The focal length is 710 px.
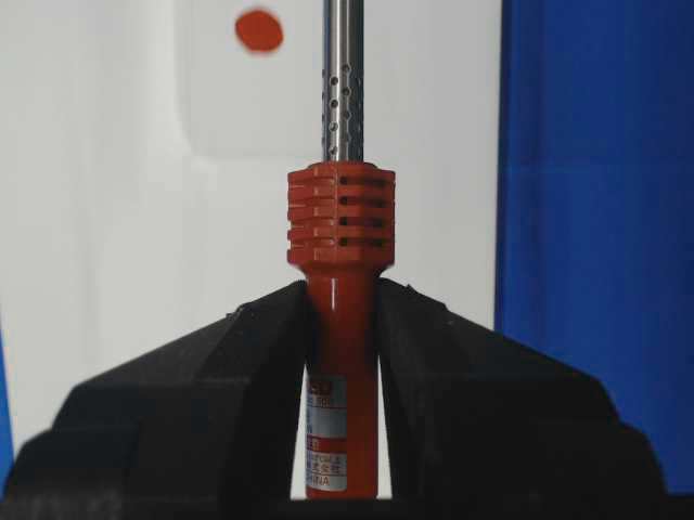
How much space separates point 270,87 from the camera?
0.973 feet

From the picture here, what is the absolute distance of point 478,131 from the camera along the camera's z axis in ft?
1.047

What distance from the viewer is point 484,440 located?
75 mm

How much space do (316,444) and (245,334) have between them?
0.181ft

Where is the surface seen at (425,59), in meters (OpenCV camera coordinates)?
(0.036, -0.093, 0.309)

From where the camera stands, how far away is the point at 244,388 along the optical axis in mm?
80

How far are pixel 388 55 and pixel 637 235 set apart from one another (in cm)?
15.1

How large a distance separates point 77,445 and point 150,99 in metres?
0.243

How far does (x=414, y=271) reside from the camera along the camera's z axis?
1.062 ft

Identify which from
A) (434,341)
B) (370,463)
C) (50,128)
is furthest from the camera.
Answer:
(50,128)

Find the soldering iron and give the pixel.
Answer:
[338,325]

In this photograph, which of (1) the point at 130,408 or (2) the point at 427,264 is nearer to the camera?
(1) the point at 130,408

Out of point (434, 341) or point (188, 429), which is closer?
point (188, 429)

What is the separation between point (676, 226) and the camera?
0.348m

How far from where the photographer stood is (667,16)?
33.0cm

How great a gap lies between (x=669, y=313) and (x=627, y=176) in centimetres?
7.4

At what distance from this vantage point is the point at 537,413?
3.10 inches

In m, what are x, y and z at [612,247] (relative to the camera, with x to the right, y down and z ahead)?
(0.132, -0.011, 0.345)
